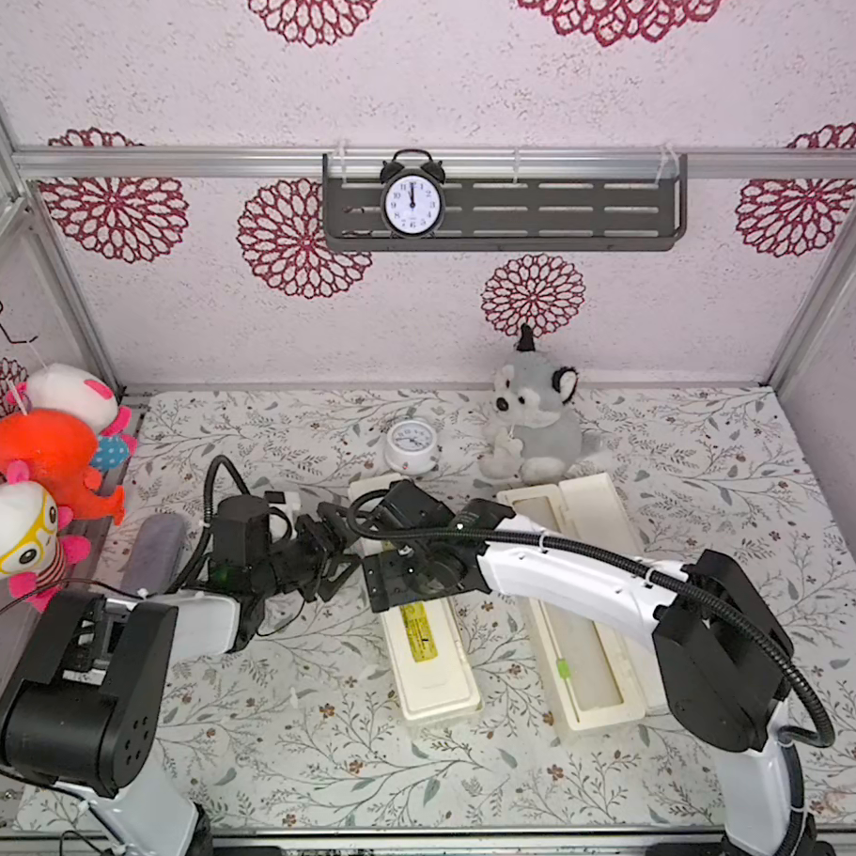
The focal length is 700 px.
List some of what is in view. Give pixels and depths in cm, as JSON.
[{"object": "red plush toy", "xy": [55, 447], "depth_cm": 89.0}, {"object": "white pink plush top", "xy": [74, 391], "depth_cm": 96.5}, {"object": "black alarm clock", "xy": [411, 194], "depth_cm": 91.1}]
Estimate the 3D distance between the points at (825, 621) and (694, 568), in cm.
56.2
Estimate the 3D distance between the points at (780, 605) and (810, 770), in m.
0.220
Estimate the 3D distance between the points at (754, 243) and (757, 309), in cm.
13.7
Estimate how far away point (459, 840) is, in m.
0.791
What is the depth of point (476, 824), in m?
0.800
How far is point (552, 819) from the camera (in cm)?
80.0
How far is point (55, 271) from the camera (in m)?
1.052
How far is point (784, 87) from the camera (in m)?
0.890
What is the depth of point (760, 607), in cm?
53.7
